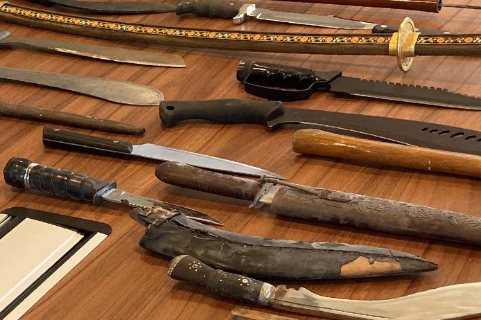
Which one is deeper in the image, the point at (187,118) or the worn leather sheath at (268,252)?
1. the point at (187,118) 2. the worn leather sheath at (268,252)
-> 1
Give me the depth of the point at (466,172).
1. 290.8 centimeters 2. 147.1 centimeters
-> 2
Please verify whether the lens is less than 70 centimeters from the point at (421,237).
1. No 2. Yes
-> 1
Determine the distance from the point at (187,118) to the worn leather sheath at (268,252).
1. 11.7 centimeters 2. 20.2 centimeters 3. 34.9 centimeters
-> 3
